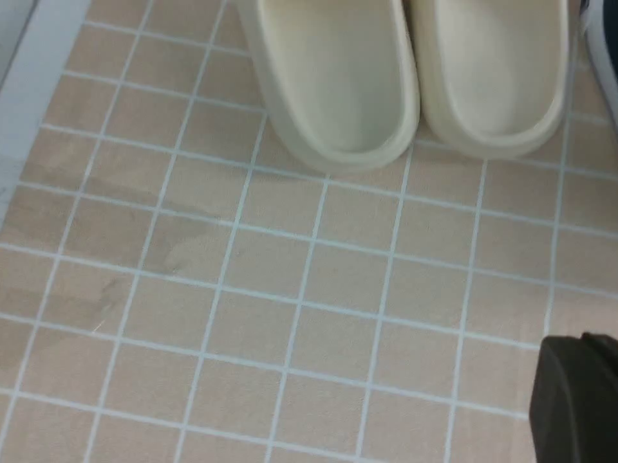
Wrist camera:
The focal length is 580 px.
Input: What's the range from the camera to the spot at pixel (271, 242) in cm?
Output: 35.5
Input: Distance from camera: which is greater, the spot at pixel (334, 393) or the spot at pixel (187, 116)?
Output: spot at pixel (187, 116)
Input: If I'm looking through this camera, how far away is the spot at pixel (172, 43) in cm?
Output: 40.2
Input: Please tell me the depth of the spot at pixel (605, 321) as seen from the camera. Use cm.
Output: 32.9
Input: Range to the spot at pixel (316, 185) in cm?
Output: 36.4
